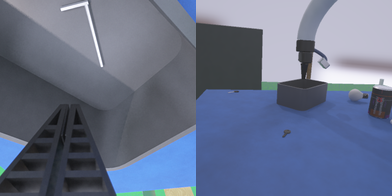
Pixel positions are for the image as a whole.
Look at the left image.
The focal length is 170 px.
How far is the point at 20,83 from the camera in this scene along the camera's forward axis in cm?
16.7

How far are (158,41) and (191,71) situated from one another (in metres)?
0.043

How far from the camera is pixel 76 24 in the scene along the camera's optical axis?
0.501ft

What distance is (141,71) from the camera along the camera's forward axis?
7.34 inches

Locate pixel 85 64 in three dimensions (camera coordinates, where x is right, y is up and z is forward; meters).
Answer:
(-0.013, 0.036, 0.180)

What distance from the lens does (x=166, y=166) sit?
342mm

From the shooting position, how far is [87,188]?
0.062 meters

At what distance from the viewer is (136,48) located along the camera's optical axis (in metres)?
0.168

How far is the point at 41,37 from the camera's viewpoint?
0.161m

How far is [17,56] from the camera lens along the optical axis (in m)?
0.174

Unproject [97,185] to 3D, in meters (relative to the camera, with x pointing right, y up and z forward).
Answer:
(0.000, -0.031, 0.060)

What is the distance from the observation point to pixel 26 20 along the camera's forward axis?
0.150 meters

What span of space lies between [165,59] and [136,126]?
3.04 inches

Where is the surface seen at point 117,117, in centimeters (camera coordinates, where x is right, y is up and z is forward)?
(2.5, -2.4, 20.7)

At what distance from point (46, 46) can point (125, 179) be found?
1.101ft
